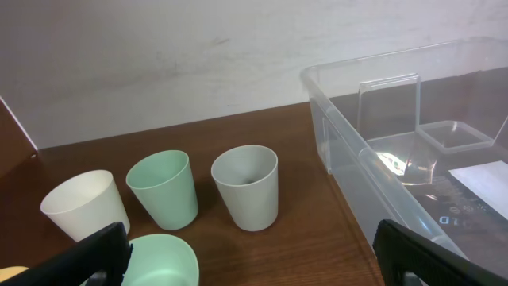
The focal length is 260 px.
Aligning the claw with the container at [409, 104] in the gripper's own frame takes 9.7 inches to the right and 2.0 inches down.
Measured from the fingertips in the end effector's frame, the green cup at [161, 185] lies 4.1 inches to the left, 3.7 inches down and 6.5 inches forward.
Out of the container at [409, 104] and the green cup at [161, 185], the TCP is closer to the green cup.
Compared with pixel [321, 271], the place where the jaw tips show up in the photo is higher.
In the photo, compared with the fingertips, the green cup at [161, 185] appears higher.
